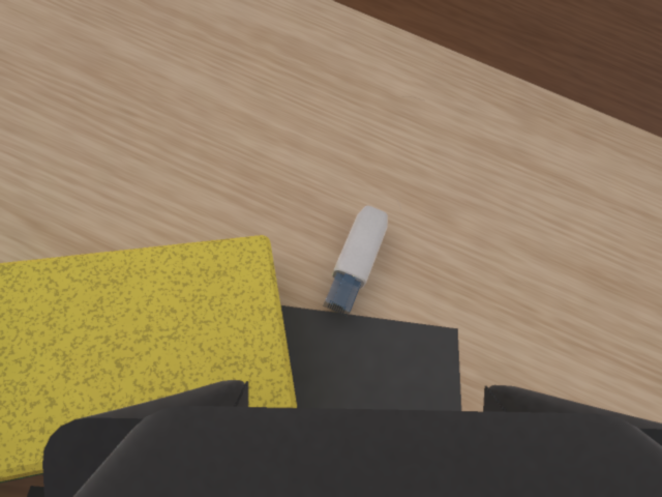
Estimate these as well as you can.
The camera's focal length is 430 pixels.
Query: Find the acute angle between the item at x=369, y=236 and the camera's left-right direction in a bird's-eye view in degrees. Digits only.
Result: 68
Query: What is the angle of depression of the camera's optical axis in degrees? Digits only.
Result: 63
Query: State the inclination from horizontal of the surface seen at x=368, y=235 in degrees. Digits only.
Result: 0
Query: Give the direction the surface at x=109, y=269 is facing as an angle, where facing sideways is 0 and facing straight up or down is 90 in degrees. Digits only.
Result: 90
